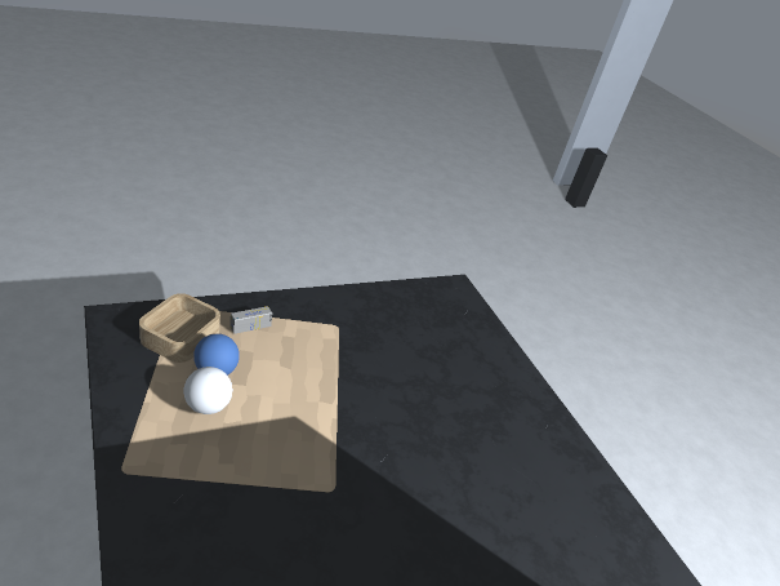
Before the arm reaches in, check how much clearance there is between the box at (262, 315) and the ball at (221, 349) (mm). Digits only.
48
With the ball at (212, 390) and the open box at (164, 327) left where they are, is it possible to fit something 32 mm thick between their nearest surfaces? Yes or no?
Yes
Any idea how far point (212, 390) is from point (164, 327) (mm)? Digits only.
177
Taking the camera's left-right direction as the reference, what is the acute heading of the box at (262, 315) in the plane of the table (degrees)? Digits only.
30
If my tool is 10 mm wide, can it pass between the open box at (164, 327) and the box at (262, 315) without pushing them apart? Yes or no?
Yes
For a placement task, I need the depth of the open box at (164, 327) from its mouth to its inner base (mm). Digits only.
26
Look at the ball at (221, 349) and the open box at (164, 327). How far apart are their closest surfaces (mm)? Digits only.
11
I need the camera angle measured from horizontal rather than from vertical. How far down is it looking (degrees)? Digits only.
36
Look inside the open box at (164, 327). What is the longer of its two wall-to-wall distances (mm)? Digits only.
80
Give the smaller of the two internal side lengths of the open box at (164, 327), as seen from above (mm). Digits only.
69
